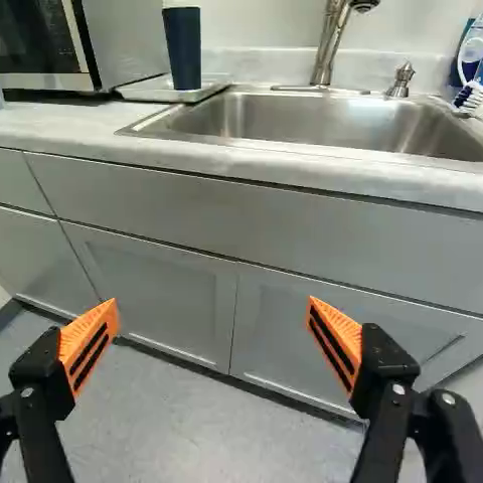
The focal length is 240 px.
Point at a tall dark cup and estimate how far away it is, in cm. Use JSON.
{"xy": [182, 20], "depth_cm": 52.5}
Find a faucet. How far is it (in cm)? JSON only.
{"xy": [332, 14], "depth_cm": 55.6}
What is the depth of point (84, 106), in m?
0.58
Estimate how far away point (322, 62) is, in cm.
61.2
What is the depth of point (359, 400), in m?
0.12
